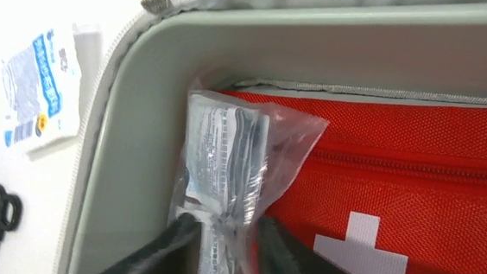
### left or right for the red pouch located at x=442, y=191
right

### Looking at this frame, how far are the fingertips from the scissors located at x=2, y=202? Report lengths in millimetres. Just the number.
284

